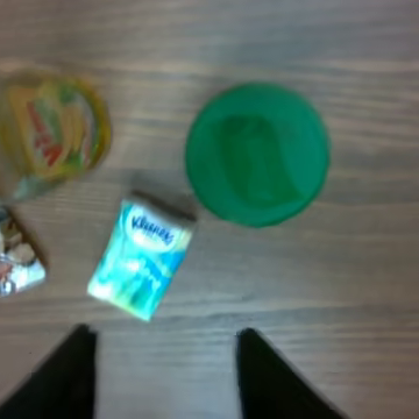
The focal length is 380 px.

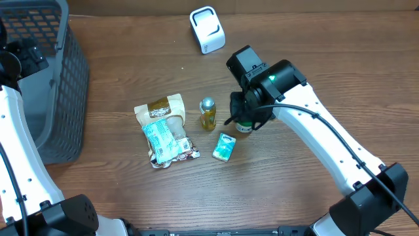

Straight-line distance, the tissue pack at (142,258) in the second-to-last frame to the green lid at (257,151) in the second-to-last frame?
~11.7cm
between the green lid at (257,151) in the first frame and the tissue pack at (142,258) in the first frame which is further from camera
The tissue pack
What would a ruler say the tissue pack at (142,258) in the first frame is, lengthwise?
~8.0cm
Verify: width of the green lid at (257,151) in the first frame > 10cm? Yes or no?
No
